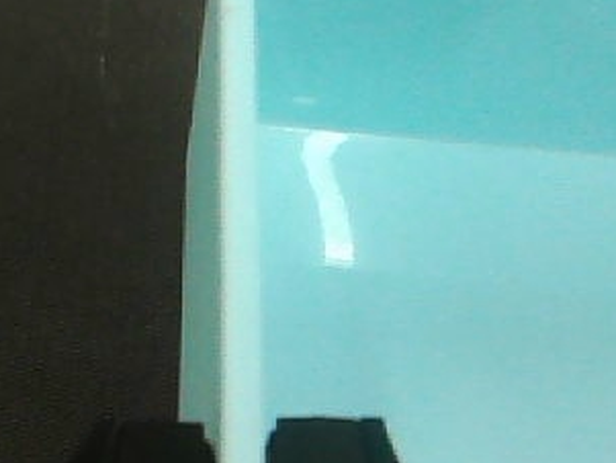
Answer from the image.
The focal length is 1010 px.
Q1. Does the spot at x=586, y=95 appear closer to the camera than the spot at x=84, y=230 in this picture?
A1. Yes.

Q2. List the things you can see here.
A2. light blue plastic bin, dark surface, two black gripper fingers

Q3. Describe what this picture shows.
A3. A close view of the pale rim and shiny inside of a light blue plastic bin next to a dark surface, with two black gripper tips at the bottom edge.

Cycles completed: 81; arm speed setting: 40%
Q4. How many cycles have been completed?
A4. 81 cycles

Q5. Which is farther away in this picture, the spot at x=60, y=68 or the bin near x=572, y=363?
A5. spot at x=60, y=68

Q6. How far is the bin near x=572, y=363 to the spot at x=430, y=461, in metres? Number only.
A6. 0.040

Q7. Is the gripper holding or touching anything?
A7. Its two fingers are on either side of a light blue wall, but it isn't clear whether they are gripping it.

